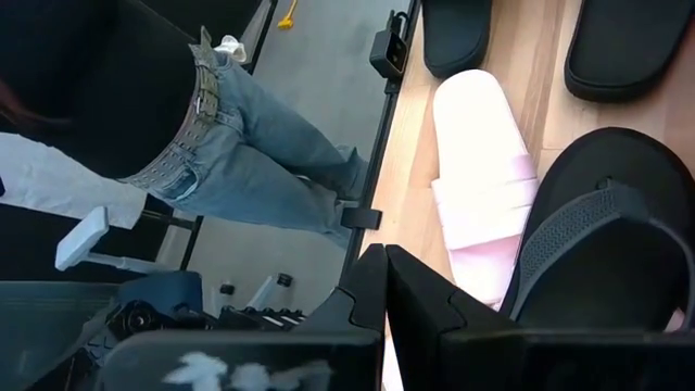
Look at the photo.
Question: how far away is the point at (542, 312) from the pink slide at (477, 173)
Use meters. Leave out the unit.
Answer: 0.139

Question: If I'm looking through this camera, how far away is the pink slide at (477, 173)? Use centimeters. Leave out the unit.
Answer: 33.5

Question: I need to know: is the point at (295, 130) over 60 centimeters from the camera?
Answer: Yes.

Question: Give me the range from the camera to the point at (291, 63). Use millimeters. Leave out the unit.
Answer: 2056

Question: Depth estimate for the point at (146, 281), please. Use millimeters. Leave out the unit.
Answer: 1236

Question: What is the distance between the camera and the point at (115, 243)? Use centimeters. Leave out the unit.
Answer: 208.6

